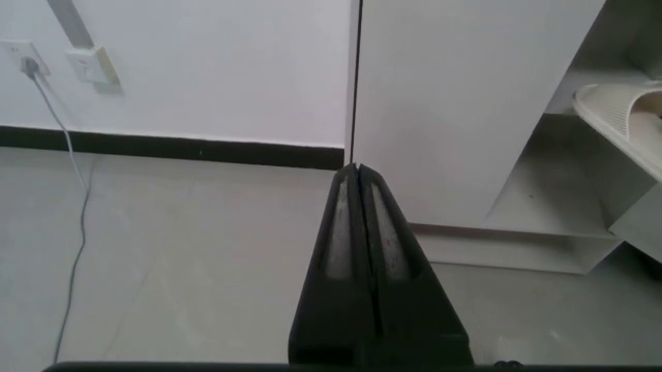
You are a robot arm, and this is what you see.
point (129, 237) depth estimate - 26.8 in
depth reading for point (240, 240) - 26.9 in
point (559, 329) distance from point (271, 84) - 27.2 in
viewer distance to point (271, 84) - 26.2 in
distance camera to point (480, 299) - 24.0 in
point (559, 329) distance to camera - 22.6 in
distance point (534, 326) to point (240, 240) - 22.2 in
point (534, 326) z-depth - 22.7 in
